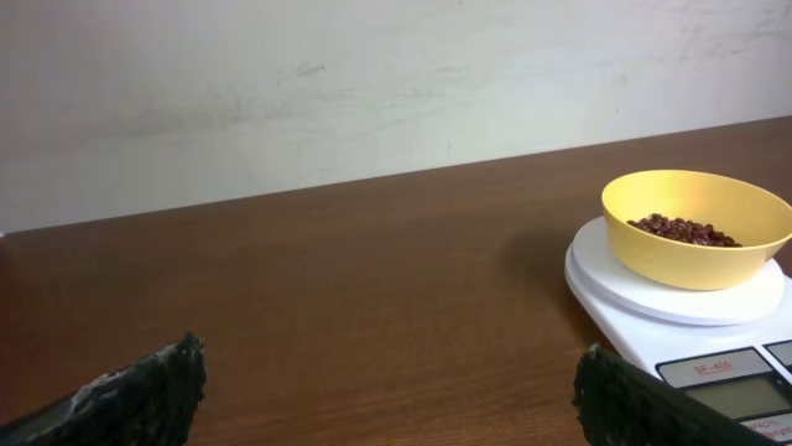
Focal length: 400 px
Query: quick check: the pale-yellow bowl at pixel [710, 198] left or right of the tool tip
Result: right
Query: Quick one: lateral offset from the jaws to the scale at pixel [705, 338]? Answer in millimeters.
Result: right: 207
Query: Looking down the gripper's axis, how far ahead of the tips is the pale-yellow bowl? Answer in millimeters. Number only.
Result: 237
